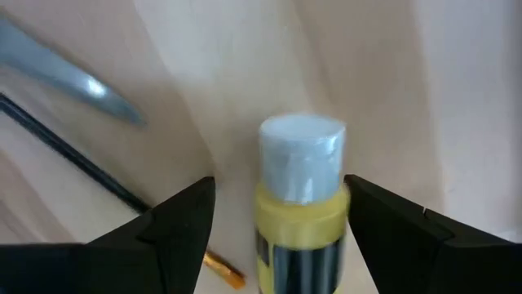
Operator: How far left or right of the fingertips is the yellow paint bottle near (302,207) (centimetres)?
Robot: right by 0.4
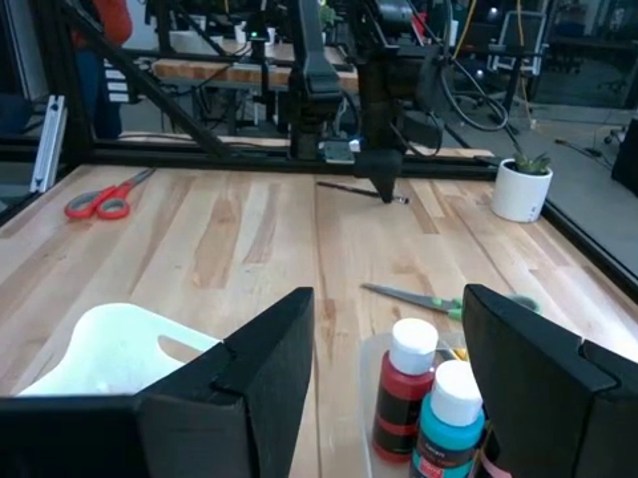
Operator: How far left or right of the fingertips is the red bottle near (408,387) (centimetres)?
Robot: right by 1.8
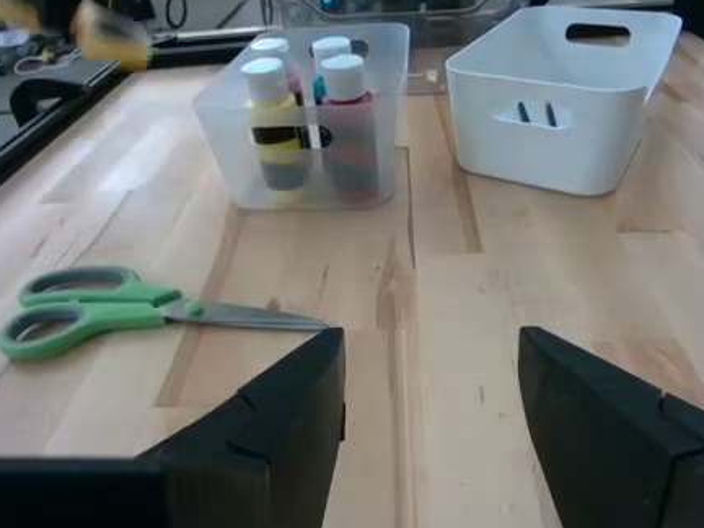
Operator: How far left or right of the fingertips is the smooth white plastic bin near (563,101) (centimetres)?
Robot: right by 10.1
